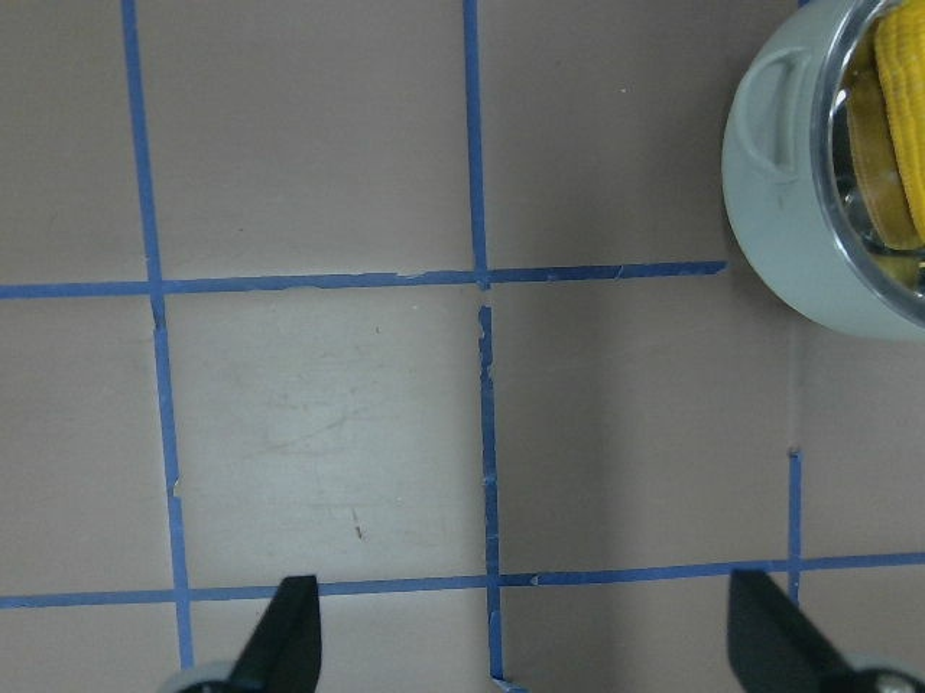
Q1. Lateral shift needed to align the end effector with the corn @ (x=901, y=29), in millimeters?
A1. 258 right

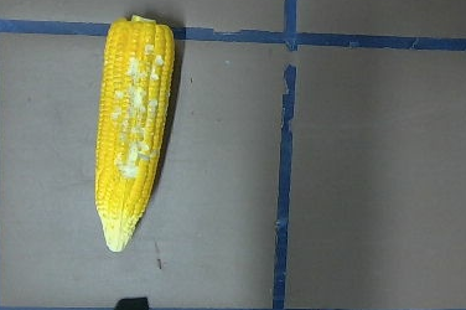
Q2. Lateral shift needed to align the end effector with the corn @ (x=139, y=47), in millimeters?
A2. 113 left

